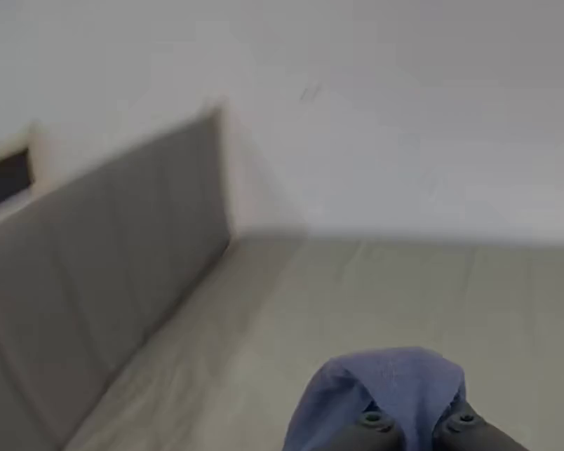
Input: Tell me the distance between the camera and pixel <299, 299>.
Output: about 93.8 centimeters
Input: pixel <181, 343> vs pixel <527, 248>, which is further away
Output: pixel <527, 248>
Input: what depth is pixel <134, 74> at
Output: about 122.0 centimeters
Input: Check whether the distance from the camera to pixel <77, 301> is below 27 centimeters. (Y/N)
Output: N
Input: distance from pixel <299, 299> to pixel <414, 46>?
Output: about 69.1 centimeters
Input: What depth does the camera see pixel <321, 111> at?
Output: about 106.0 centimeters
